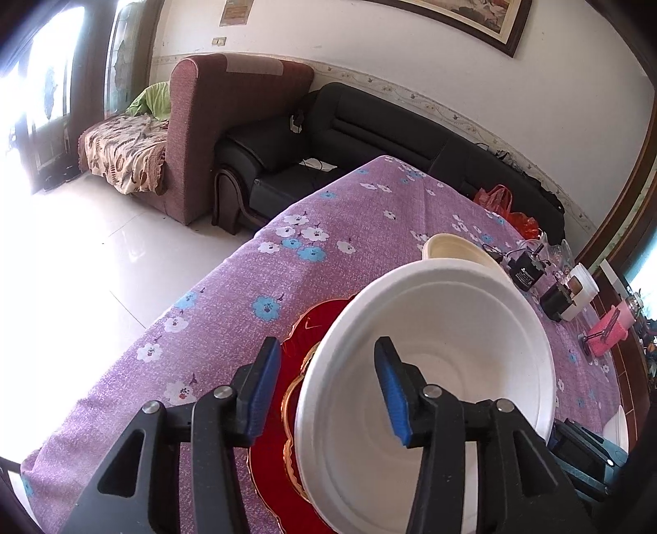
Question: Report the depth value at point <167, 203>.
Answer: Seen from the camera, point <167, 203> lies at a depth of 1175 mm.

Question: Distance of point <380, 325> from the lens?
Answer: Measured from the camera, point <380, 325> is 124 mm away.

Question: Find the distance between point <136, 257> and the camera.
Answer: From the look of it, point <136, 257> is 1043 mm from the camera.

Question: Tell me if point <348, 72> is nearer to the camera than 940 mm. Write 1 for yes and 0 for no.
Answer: 0

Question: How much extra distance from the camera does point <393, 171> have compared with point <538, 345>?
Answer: In this image, point <393, 171> is behind point <538, 345> by roughly 393 mm.

